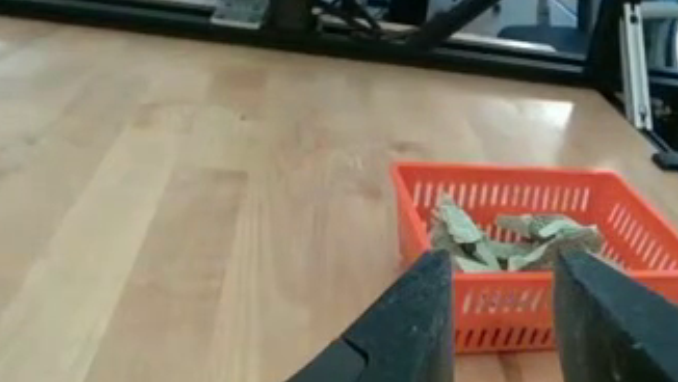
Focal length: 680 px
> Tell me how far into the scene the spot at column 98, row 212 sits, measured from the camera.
approximately 420 millimetres
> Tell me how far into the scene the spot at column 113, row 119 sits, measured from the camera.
approximately 536 millimetres
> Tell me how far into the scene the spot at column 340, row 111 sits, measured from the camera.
approximately 604 millimetres
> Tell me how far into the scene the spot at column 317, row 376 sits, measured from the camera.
approximately 68 millimetres
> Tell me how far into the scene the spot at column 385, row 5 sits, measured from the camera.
approximately 1174 millimetres
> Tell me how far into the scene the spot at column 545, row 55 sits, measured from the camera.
approximately 803 millimetres
